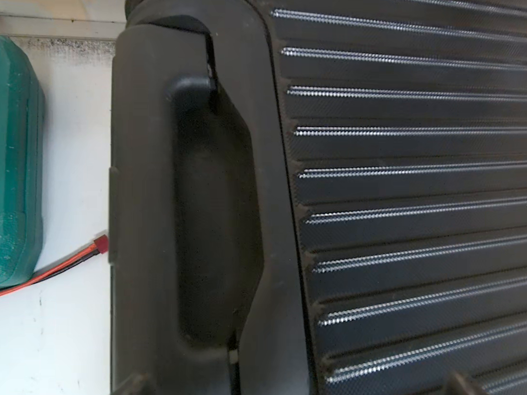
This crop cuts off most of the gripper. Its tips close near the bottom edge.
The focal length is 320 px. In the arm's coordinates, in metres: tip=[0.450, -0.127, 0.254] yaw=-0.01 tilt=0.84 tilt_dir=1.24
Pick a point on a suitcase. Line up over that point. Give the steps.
Suitcase: at (463, 170)
Going straight down, the gripper lands at: (271, 370)
Offset right in the picture ≈ 0.102 m
Offset up in the picture ≈ 0.090 m
Picture right, in the arm's axes = (cos(yaw), sin(yaw)) = (cos(-0.01), sin(-0.01)) = (1.000, -0.010)
Picture up, in the arm's axes = (-sin(yaw), cos(yaw)) = (0.010, 1.000)
Move = offset right × picture right + offset up × picture up = 0.102 × (1.000, -0.010) + 0.090 × (0.010, 1.000) = (0.103, 0.089) m
Target = tip + move = (0.450, -0.127) + (0.103, 0.089) = (0.553, -0.038) m
Distance to move = √(0.103² + 0.089²) = 0.136 m
Lined up before the move (within 0.02 m)? 0.136 ≥ 0.02, so no
